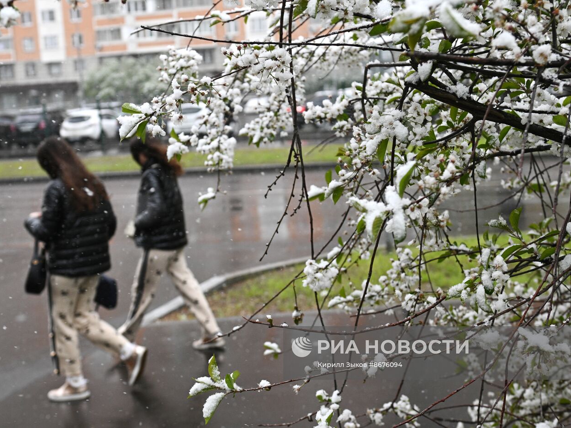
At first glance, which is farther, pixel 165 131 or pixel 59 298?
pixel 59 298

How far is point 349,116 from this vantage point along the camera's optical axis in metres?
2.67

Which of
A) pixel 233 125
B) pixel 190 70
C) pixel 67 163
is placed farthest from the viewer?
pixel 67 163

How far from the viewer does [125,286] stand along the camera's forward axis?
7192 mm

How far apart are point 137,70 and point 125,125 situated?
70.4 feet

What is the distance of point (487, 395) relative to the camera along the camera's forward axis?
4.00 meters

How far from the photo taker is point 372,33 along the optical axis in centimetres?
171

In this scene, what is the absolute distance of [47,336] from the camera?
5.73 m

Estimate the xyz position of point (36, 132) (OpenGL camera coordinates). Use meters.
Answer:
(-8.23, 2.70, -20.39)

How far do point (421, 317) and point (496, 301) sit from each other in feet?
4.73

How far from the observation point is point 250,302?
629 centimetres

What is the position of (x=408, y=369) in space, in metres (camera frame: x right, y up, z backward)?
(0.54, -0.68, -2.73)

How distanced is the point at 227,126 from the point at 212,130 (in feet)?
0.40

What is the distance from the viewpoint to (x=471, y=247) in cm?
250

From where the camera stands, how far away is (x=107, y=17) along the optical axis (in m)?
34.6

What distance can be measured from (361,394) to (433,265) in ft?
9.64

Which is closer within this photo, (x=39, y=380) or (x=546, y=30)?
(x=546, y=30)

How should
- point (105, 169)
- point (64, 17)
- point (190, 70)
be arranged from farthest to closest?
1. point (64, 17)
2. point (105, 169)
3. point (190, 70)

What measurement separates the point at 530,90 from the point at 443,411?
2669 mm

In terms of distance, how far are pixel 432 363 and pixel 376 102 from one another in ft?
5.06

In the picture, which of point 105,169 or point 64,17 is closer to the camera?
point 105,169

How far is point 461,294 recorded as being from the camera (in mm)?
1665

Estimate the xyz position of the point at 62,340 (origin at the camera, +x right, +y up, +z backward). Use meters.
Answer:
(-1.59, -0.90, -4.41)
